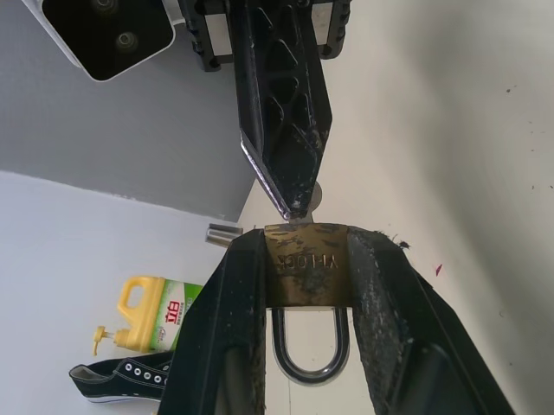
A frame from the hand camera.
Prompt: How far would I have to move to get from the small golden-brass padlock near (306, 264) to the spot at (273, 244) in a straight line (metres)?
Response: 0.010 m.

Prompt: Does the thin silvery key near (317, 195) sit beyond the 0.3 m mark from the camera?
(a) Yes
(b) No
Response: b

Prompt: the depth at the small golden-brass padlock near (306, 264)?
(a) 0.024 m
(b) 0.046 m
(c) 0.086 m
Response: c

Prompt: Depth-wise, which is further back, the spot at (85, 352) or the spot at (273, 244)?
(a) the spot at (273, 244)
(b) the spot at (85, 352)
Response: b

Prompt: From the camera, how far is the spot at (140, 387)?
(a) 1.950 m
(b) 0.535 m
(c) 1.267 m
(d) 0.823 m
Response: b

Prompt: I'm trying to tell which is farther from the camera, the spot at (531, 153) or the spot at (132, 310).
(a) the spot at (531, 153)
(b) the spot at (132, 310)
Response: b

